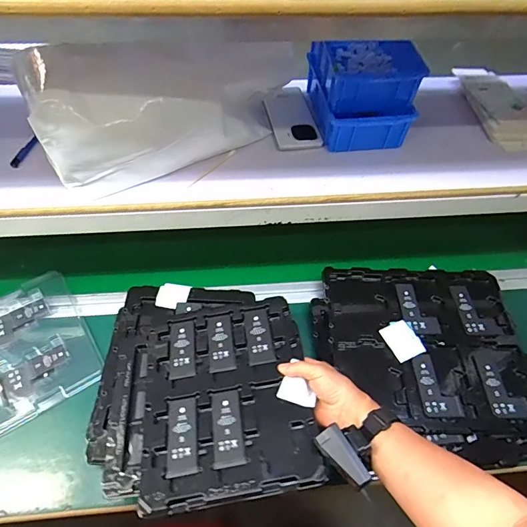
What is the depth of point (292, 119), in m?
0.646
